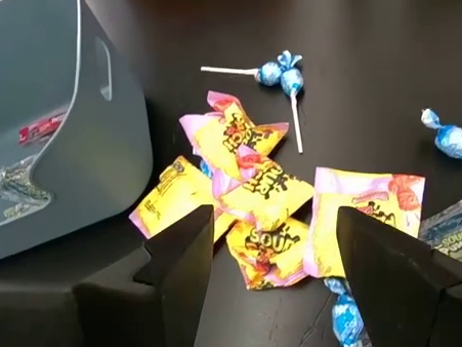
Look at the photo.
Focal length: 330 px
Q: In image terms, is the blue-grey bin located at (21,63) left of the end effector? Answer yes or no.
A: yes
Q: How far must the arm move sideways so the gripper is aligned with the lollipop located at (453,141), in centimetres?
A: From here, 13 cm to the right.
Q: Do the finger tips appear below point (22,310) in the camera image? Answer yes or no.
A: No.
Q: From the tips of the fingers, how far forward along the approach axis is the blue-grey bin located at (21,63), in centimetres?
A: 24 cm.
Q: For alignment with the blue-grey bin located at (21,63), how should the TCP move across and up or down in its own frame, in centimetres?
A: You'd move 23 cm to the left and 4 cm up.
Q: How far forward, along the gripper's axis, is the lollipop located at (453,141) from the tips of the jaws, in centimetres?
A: Roughly 12 cm.
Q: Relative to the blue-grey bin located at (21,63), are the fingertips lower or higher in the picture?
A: The fingertips are lower in the picture.
